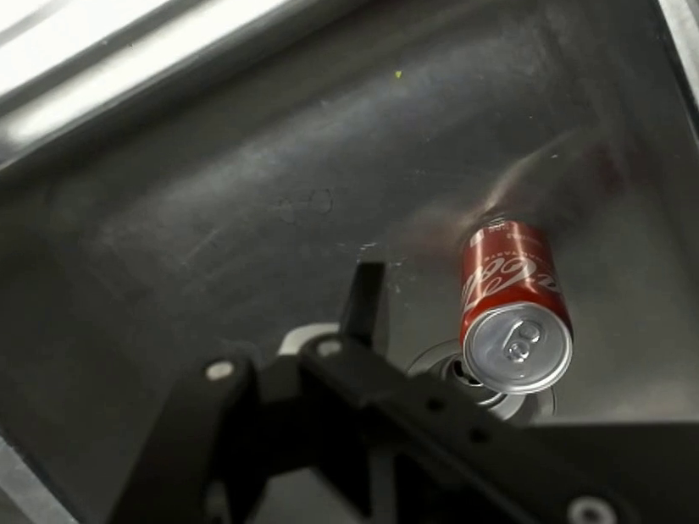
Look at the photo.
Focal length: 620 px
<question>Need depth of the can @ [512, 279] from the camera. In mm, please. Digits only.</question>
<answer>319</answer>
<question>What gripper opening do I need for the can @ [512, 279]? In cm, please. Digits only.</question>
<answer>5.4</answer>
